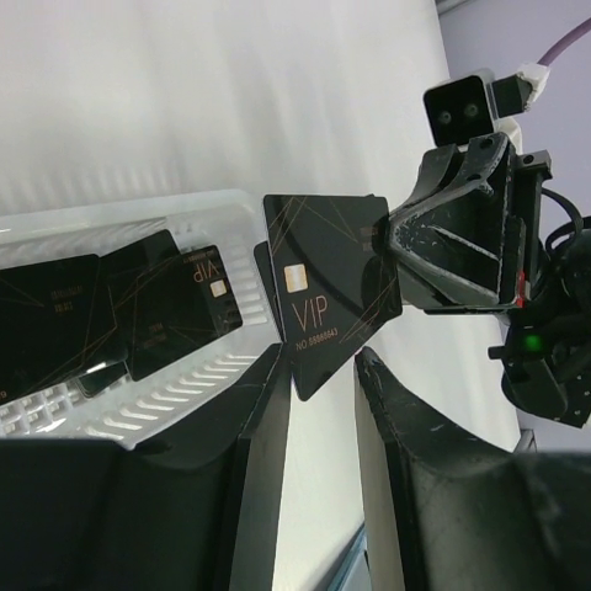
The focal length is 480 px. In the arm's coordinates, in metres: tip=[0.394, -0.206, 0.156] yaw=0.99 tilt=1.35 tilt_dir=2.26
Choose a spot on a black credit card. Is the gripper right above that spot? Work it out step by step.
Black credit card: pixel (5, 335)
Where the gripper would land: (101, 390)
Gap right in the picture ≈ -0.045 m
Gap up in the picture ≈ 0.017 m
Picture right, in the arm's axes = (cos(yaw), sin(yaw)) = (cos(0.99), sin(0.99)) = (0.549, 0.836)
Picture up, in the arm's axes = (-sin(yaw), cos(yaw)) = (-0.836, 0.549)
Move = gap right * picture right + gap up * picture up = -0.045 * (0.549, 0.836) + 0.017 * (-0.836, 0.549) = (-0.039, -0.028) m
Goal = tip + move = (0.394, -0.206) + (-0.039, -0.028) = (0.355, -0.234) m
Distance to move = sqrt((-0.039)^2 + (-0.028)^2) = 0.048 m
Lined up (within 0.02 m)? 0.048 >= 0.02, so no
